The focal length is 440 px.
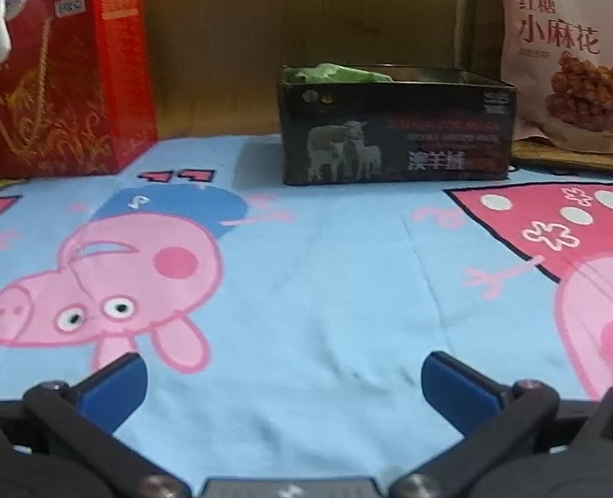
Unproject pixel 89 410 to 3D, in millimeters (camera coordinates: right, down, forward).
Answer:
(-54, 40, 94)

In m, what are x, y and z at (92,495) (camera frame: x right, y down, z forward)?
(-0.032, 0.037, 0.053)

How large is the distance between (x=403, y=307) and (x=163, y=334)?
123 mm

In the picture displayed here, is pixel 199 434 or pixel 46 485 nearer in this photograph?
pixel 46 485

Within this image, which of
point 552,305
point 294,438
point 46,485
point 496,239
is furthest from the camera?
point 496,239

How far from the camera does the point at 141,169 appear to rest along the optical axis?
40.1 cm

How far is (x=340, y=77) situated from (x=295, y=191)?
10.0 centimetres

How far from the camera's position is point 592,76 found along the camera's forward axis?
1.205 feet

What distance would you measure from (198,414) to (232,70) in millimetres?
409

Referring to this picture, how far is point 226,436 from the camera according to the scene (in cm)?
16.0

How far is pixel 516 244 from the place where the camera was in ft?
0.87

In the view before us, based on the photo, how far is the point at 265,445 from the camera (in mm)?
157

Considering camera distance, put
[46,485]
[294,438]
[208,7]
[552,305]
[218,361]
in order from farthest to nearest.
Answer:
1. [208,7]
2. [552,305]
3. [218,361]
4. [294,438]
5. [46,485]

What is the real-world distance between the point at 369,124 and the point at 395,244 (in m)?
0.11

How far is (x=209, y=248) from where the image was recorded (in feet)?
0.90

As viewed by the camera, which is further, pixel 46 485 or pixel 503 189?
pixel 503 189

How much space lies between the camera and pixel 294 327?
0.695 ft

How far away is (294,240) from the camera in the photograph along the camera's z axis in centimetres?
27.8

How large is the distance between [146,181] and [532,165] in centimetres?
36.2

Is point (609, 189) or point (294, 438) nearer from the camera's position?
point (294, 438)

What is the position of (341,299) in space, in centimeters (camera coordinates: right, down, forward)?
(1.8, 2.7, 22.8)

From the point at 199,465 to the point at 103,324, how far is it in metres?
0.10

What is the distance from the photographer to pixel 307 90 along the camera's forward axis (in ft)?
1.02
